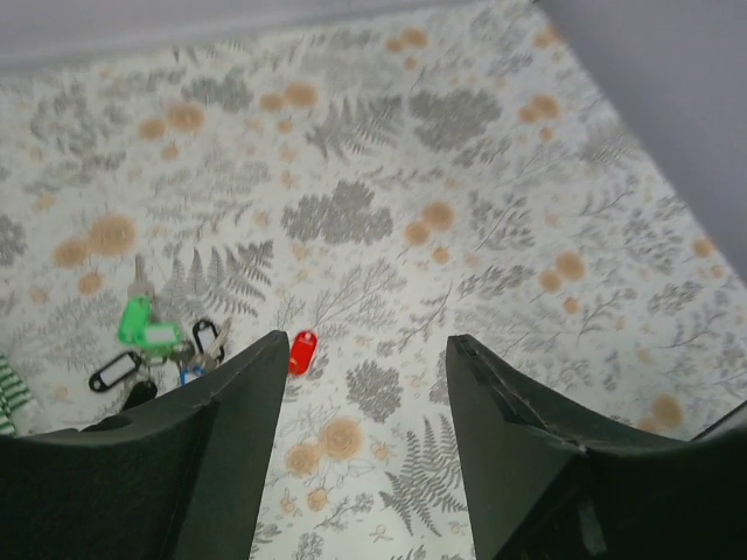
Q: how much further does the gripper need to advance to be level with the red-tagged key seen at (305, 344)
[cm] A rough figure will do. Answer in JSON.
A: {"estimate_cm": 17}
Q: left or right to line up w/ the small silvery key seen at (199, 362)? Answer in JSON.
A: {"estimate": "left"}
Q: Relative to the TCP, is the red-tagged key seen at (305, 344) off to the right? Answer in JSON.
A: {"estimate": false}
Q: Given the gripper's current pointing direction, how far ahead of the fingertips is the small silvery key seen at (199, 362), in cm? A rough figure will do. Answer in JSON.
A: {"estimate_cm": 14}
